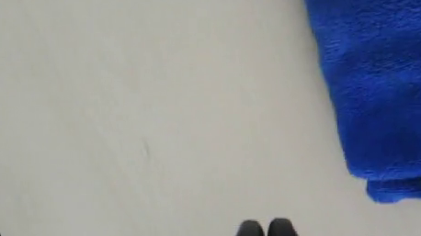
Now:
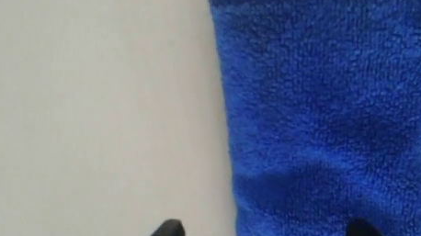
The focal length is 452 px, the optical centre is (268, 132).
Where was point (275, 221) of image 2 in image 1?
[346, 24]
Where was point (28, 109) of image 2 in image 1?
[144, 4]
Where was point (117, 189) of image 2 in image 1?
[219, 62]
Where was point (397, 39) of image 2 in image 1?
out of view
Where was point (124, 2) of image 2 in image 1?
out of view
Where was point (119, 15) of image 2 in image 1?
out of view
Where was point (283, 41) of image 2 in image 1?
out of view
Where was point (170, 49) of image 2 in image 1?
out of view
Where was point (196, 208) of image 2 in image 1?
[286, 67]
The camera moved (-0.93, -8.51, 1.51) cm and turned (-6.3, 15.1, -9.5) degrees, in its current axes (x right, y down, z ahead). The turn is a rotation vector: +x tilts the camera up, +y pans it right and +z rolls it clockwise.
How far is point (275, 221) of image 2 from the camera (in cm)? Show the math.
Same point in image 1: (346, 24)
Lens distortion: small
Without the rotation = (346, 24) rotated by (6.3, -15.1, 9.5) degrees = (248, -23)
Disparity in y = -23 - 221 = -244 px
Pixels from centre = -23 - 132 = -155 px
Depth = (focal length × move down - pixels from centre × move ahead) / disparity = (452 × (-8.51) - (-155) × 1.51) / (-244) = (-3846.52 - (-234.05)) / (-244) = -3612.47 / (-244) = 14.8 cm
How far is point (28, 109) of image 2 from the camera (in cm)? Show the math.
Same point in image 1: (144, 4)
Lens distortion: small
Without the rotation = (144, 4) rotated by (6.3, -15.1, 9.5) degrees = (26, -103)
Disparity in y = -103 - 109 = -212 px
Pixels from centre = -103 - 132 = -235 px
Depth = (focal length × move down - pixels from centre × move ahead) / disparity = (452 × (-8.51) - (-235) × 1.51) / (-212) = (-3846.52 - (-354.85)) / (-212) = -3491.67 / (-212) = 16.5 cm
